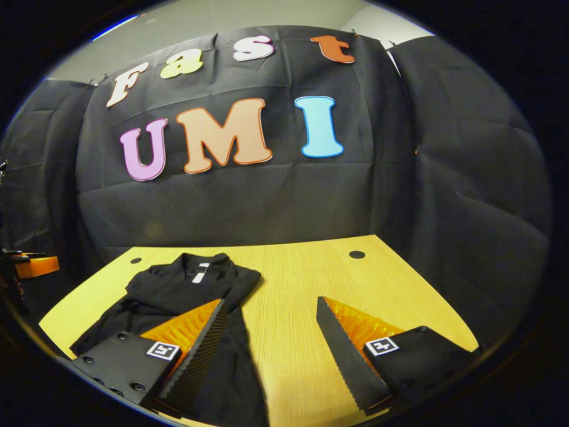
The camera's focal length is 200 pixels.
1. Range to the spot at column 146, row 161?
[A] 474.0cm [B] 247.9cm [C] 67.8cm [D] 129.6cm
C
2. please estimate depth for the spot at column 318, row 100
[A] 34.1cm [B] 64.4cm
B
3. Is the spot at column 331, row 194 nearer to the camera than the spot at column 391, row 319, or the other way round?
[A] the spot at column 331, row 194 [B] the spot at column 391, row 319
B
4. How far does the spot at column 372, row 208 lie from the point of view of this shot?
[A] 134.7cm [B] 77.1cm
B
